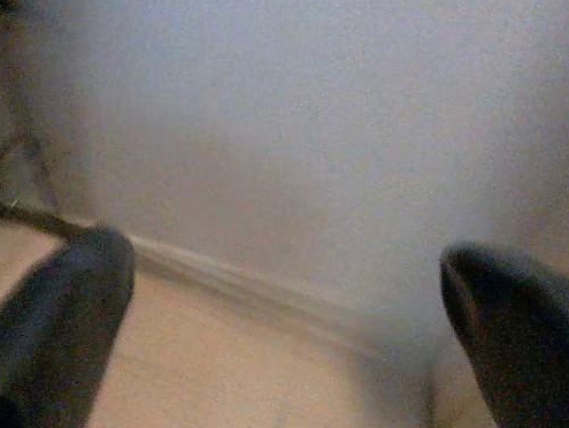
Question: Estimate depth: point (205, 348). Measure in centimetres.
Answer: Approximately 80.6 cm

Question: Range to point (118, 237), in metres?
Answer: Approximately 0.094 m

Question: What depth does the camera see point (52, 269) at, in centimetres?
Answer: Approximately 7.3 cm

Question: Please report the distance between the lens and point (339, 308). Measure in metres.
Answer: Approximately 0.879 m

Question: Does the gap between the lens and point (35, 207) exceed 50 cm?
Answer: Yes

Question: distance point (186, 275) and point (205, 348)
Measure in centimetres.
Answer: Approximately 14.9 cm

